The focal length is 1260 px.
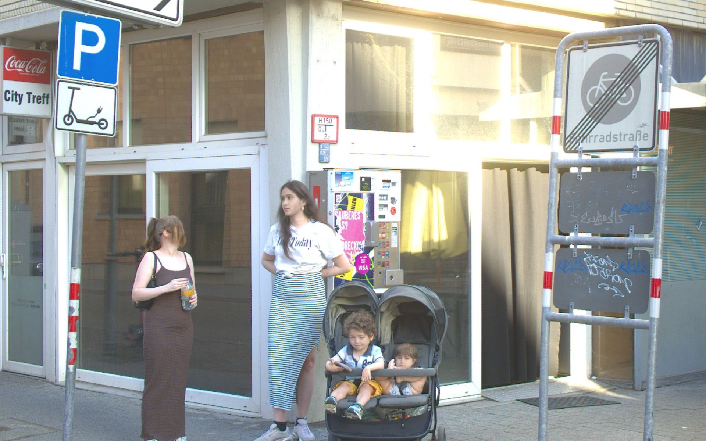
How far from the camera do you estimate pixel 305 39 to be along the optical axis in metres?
8.94

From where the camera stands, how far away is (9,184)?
12087 millimetres

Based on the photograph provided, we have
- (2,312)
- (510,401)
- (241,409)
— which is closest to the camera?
(241,409)

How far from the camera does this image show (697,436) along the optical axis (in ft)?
30.2

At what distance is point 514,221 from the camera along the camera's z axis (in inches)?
426

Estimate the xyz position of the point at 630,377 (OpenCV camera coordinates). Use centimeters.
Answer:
(247, 141, 1112)

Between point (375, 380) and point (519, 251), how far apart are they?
380cm

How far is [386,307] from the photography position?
7849mm

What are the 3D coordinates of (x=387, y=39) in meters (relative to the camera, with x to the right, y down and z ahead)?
(0.28, -1.35, 9.67)

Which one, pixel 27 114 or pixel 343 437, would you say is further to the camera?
pixel 27 114

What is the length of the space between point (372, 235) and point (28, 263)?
4.79 metres

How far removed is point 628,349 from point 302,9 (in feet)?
14.5

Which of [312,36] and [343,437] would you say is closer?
[343,437]

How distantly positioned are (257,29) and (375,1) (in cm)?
105

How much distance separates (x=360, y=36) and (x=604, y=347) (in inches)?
152

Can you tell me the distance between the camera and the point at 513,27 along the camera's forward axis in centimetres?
1013

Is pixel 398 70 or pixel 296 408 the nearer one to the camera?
pixel 296 408

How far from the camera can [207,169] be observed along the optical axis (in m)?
9.83

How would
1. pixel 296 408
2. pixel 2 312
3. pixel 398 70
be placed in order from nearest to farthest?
pixel 296 408 < pixel 2 312 < pixel 398 70

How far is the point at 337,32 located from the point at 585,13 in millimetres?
2474

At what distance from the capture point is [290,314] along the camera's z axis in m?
8.38

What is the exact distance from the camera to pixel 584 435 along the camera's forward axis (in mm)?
9138

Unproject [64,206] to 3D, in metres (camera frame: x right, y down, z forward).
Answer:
(-2.58, -0.09, 11.35)
